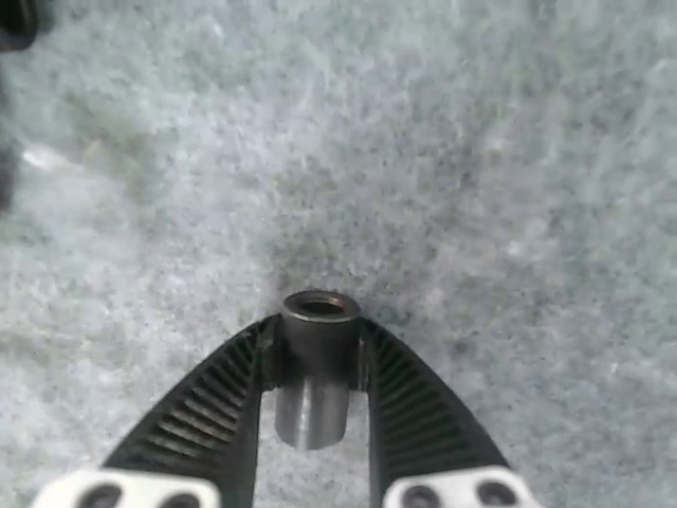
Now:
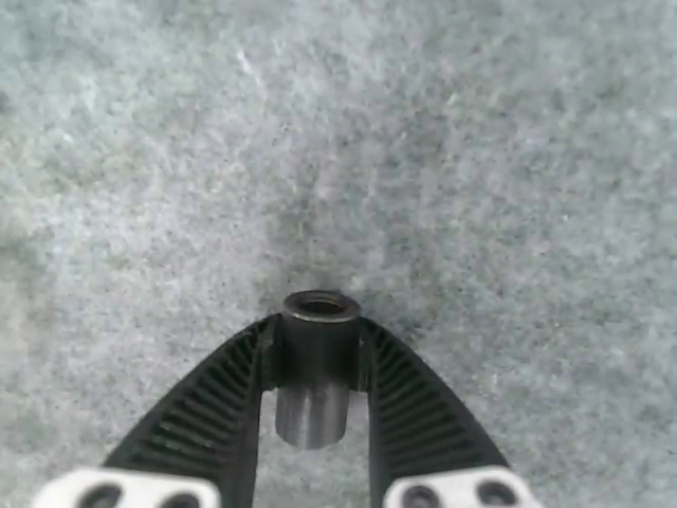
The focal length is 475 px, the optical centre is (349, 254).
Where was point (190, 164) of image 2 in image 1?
[350, 85]
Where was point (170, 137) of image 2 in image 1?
[335, 50]
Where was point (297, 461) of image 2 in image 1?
hidden
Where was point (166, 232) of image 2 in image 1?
[306, 157]
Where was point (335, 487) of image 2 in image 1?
hidden
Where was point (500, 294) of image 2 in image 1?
[645, 284]
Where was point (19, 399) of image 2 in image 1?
[106, 310]
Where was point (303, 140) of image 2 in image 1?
[482, 80]
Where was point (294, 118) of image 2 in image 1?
[479, 53]
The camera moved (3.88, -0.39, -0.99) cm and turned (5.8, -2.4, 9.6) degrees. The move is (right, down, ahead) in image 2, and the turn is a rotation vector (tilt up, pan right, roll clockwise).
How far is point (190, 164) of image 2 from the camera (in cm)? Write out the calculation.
Match in image 1: (350, 85)
Lens distortion: small
Corrected for the turn = (350, 85) rotated by (-5.8, 2.4, -9.6) degrees = (346, 138)
Disparity in x = 346 - 190 = 156 px
Pixels from centre = 346 - 349 = -3 px
Depth = (focal length * move right - pixels from centre * move ahead) / disparity = (475 * 3.88 - (-3) * (-0.99)) / 156 = (1843 - 2.97) / 156 = 1840.03 / 156 = 11.8 cm
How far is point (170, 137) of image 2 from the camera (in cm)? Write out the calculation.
Match in image 1: (335, 50)
Lens distortion: small
Corrected for the turn = (335, 50) rotated by (-5.8, 2.4, -9.6) degrees = (326, 108)
Disparity in x = 326 - 170 = 156 px
Pixels from centre = 326 - 349 = -23 px
Depth = (focal length * move right - pixels from centre * move ahead) / disparity = (475 * 3.88 - (-23) * (-0.99)) / 156 = (1843 - 22.77) / 156 = 1820.23 / 156 = 11.7 cm
